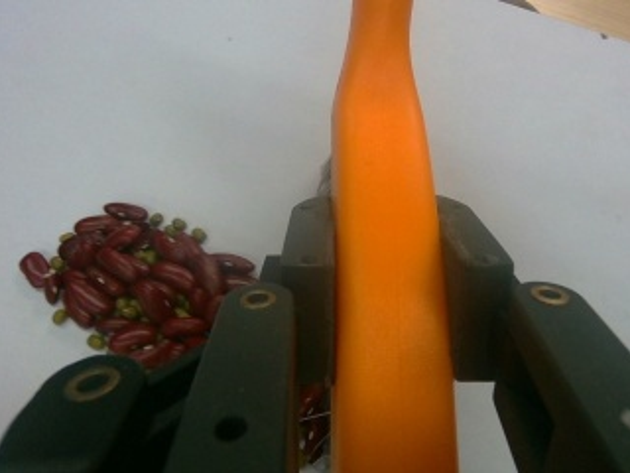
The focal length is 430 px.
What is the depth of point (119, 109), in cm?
18.1
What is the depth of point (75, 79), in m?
0.185
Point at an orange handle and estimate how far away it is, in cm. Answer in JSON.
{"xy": [394, 430], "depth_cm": 7.1}
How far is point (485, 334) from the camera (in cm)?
7.5
